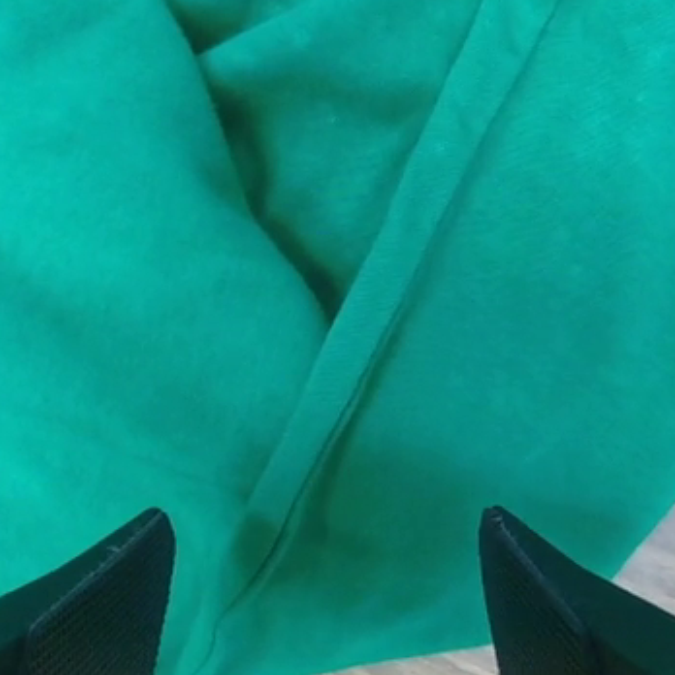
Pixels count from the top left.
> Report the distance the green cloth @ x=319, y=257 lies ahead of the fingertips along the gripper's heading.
Around 0.046 m
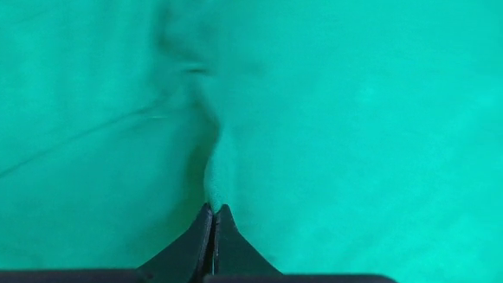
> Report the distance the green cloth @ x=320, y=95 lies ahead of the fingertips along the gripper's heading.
Around 0.062 m
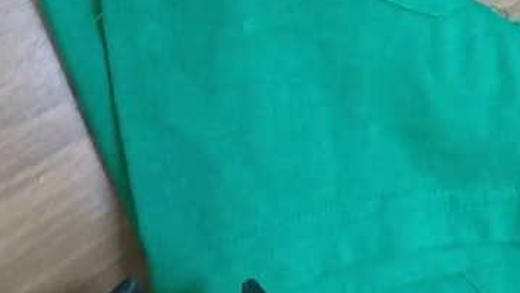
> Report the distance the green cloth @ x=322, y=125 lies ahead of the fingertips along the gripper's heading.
Around 0.057 m
